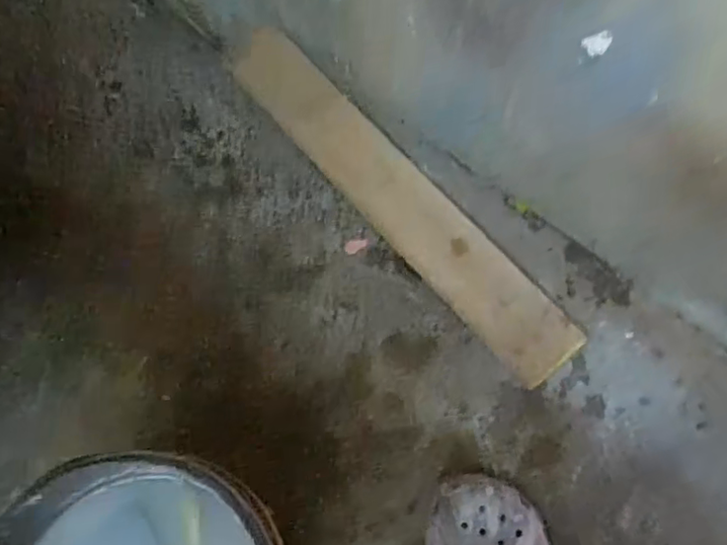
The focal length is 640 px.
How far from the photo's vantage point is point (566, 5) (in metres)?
0.540

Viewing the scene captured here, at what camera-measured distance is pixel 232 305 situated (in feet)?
2.500

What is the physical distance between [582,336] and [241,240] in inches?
16.44

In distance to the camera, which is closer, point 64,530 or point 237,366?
point 64,530

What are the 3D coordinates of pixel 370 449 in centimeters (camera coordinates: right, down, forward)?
(0.8, 19.5, 70.7)

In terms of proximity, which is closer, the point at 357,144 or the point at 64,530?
the point at 64,530

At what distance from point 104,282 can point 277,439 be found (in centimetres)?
26.9

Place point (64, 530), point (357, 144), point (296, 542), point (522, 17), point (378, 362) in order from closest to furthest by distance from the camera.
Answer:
point (64, 530)
point (522, 17)
point (296, 542)
point (378, 362)
point (357, 144)

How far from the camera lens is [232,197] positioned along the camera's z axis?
808mm

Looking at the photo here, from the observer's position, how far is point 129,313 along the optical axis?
0.742 meters

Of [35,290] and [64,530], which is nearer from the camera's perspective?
[64,530]

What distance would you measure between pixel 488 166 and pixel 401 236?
138mm

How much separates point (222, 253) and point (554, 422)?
43.5 cm

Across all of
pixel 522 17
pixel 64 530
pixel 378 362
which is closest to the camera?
pixel 64 530

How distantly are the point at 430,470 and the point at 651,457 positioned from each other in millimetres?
243

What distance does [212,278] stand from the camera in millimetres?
769

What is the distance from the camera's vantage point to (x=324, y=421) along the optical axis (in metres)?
0.721

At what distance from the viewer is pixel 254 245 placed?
2.589 feet

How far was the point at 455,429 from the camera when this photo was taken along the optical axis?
704 mm

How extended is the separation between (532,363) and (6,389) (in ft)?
1.917

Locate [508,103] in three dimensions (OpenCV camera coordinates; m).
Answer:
(0.155, -0.181, 0.688)

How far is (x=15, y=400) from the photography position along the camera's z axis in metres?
0.704

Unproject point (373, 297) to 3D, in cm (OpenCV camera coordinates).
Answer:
(1.2, 3.0, 77.1)
